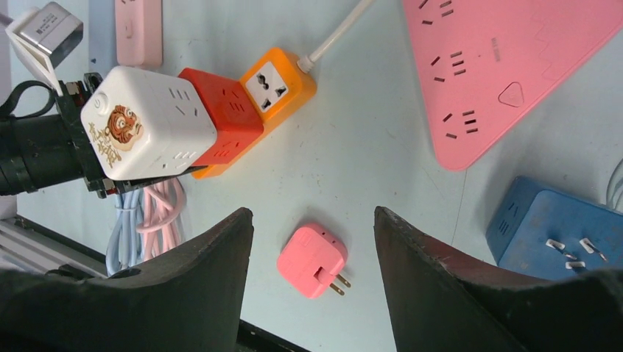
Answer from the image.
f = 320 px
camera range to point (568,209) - 18.3 centimeters
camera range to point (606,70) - 21.5 centimeters
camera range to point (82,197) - 47.1 centimeters
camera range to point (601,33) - 17.7 centimeters
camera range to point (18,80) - 50.0 centimeters
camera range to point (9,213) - 59.0 centimeters
